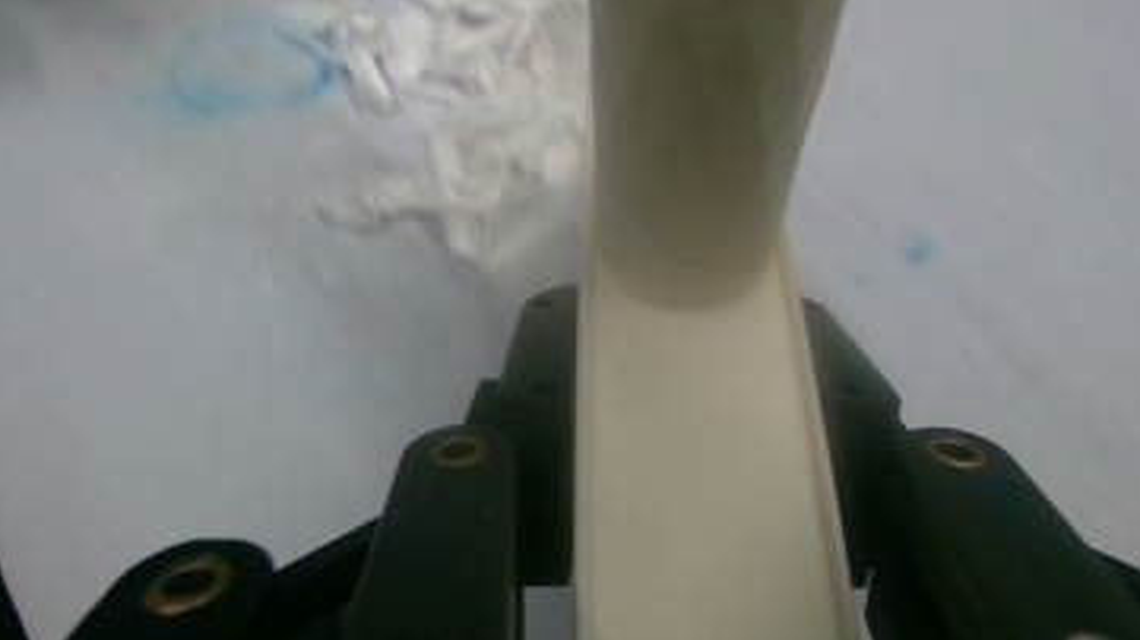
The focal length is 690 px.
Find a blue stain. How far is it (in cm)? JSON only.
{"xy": [242, 71], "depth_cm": 21.1}
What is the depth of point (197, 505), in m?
0.151
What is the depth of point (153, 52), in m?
0.212
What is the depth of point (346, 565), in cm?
6.8
